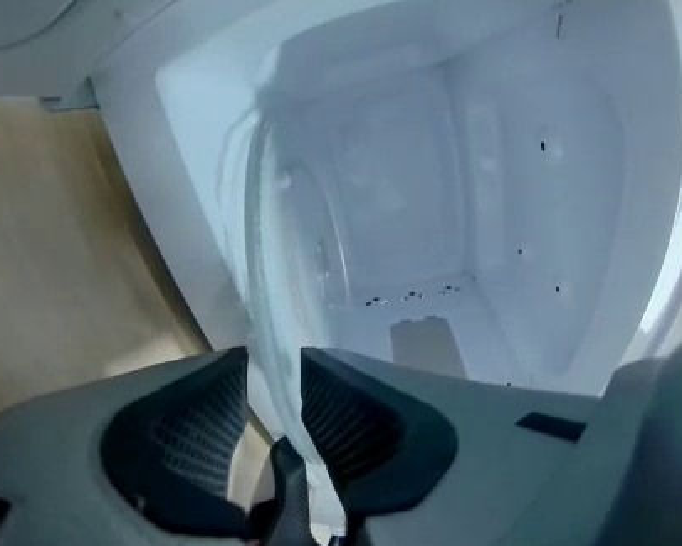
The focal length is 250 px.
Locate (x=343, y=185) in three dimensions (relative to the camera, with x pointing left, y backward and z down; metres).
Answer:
(-0.006, -0.325, -0.115)

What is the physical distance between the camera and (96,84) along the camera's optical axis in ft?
0.139

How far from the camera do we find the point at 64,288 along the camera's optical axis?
56 mm

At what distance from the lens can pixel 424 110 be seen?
0.267 m

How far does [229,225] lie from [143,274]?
4.9cm

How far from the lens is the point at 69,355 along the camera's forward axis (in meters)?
0.057

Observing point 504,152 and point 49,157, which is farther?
point 504,152

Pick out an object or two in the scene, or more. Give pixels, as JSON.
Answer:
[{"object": "turntable plate", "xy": [259, 237]}]

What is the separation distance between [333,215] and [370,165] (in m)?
0.084

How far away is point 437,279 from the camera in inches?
15.09

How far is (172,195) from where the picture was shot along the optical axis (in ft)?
0.223

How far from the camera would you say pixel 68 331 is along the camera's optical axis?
5.7cm

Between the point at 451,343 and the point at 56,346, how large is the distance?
0.325 metres

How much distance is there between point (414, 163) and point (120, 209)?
12.38 inches

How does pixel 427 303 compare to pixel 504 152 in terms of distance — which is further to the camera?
pixel 427 303

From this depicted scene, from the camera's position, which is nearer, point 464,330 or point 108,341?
point 108,341

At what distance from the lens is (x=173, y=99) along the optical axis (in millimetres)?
54

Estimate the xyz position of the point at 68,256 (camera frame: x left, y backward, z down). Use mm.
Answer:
(95, -57, -1)
